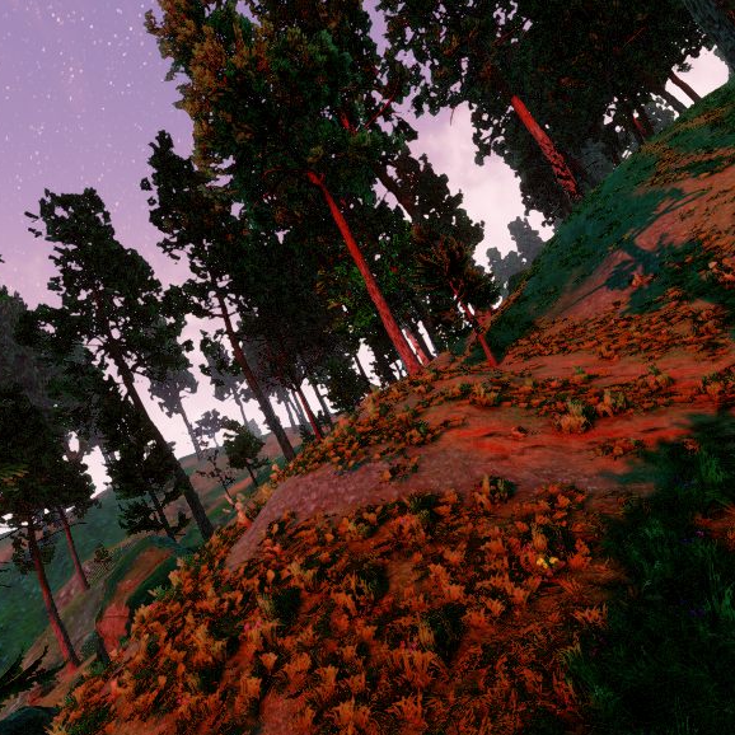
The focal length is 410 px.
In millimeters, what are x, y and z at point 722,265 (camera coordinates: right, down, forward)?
(10449, -2991, 11986)

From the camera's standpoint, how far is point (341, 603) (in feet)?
15.5

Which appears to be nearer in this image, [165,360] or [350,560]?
[350,560]

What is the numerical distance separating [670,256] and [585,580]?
14990 mm

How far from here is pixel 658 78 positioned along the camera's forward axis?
115 feet

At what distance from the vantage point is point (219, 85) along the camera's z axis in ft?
52.6

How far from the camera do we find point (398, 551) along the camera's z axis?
5.35 meters

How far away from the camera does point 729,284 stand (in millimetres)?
10978

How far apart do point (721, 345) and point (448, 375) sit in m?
6.19

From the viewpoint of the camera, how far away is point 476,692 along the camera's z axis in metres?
3.14

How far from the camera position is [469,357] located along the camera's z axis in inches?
741

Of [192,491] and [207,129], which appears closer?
[207,129]

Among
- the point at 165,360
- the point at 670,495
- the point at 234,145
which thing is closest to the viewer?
the point at 670,495

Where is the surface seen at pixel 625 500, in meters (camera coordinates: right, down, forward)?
(3.04, 1.57, 4.76)

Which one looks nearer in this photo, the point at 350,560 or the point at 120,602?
the point at 350,560

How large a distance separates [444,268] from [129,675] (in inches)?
564

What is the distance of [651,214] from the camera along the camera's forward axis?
53.9 feet

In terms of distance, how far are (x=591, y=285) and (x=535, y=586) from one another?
1590 centimetres

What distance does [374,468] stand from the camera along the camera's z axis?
7505mm

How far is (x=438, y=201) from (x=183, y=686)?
56.0 m

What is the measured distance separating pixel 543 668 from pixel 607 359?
33.9 feet

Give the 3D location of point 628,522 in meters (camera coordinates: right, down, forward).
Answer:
(2.80, 1.66, 4.31)

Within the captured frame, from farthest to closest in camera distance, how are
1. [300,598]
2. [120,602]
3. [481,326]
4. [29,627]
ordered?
1. [29,627]
2. [481,326]
3. [120,602]
4. [300,598]
